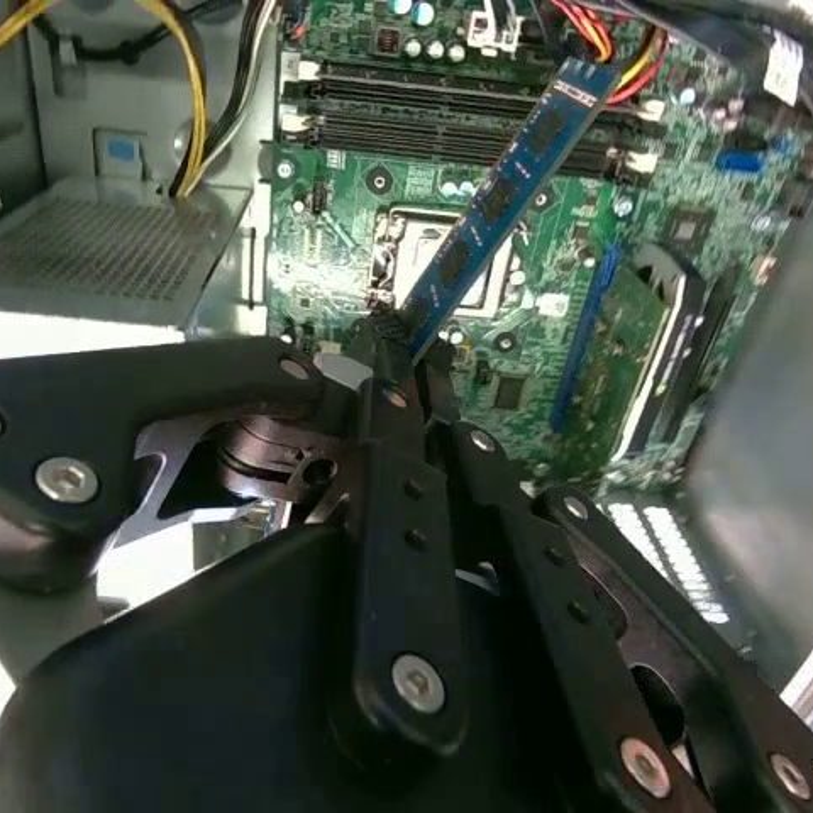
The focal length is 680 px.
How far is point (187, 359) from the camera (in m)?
0.101
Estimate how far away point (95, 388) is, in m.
0.086
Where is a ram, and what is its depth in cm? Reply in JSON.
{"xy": [503, 195], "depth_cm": 14.7}
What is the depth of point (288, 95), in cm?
27.2
